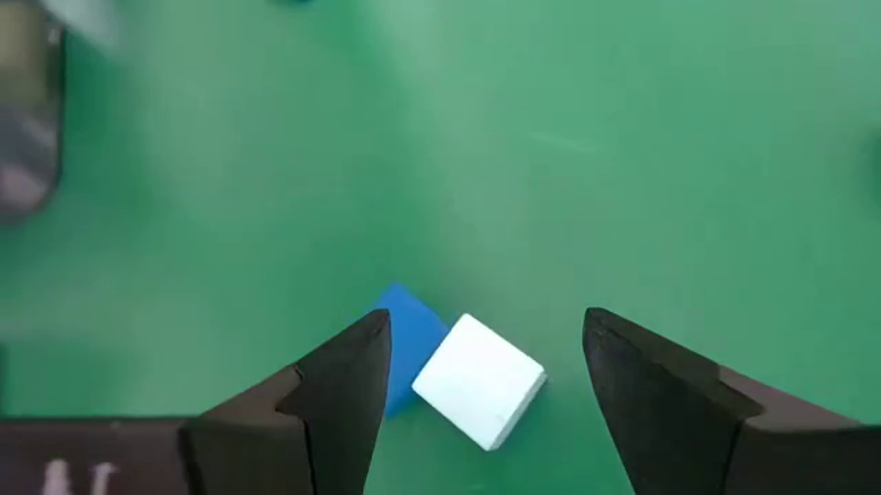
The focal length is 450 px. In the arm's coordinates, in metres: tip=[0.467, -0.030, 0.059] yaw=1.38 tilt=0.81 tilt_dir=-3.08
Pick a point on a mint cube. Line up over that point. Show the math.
Mint cube: pixel (479, 381)
Spot straight below the gripper: (502, 350)
Error right in the image ≈ -0.008 m
Error up in the image ≈ -0.009 m
Image right, in the arm's axes = (cos(yaw), sin(yaw)) = (cos(1.38), sin(1.38)) = (0.190, 0.982)
Image up, in the arm's axes = (-sin(yaw), cos(yaw)) = (-0.982, 0.190)
Move = error right × image right + error up × image up = -0.008 × (0.190, 0.982) + (-0.009) × (-0.982, 0.190) = (0.007, -0.010) m
New position = tip + move = (0.467, -0.030) + (0.007, -0.010) = (0.474, -0.040) m
Length of the move = √(0.007² + (-0.010)²) = 0.012 m
Lined up already (within 0.02 m)? 0.012 < 0.02, so yes
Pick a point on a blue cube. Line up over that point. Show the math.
Blue cube: pixel (401, 365)
Spot straight below the gripper: (502, 350)
Error right in the image ≈ -0.035 m
Error up in the image ≈ -0.002 m
Image right, in the arm's axes = (cos(yaw), sin(yaw)) = (cos(1.38), sin(1.38)) = (0.190, 0.982)
Image up, in the arm's axes = (-sin(yaw), cos(yaw)) = (-0.982, 0.190)
Move = error right × image right + error up × image up = -0.035 × (0.190, 0.982) + (-0.002) × (-0.982, 0.190) = (-0.005, -0.035) m
New position = tip + move = (0.467, -0.030) + (-0.005, -0.035) = (0.462, -0.065) m
Length of the move = √((-0.005)² + (-0.035)²) = 0.035 m
Lined up already (within 0.02 m)? 0.035 ≥ 0.02, so no
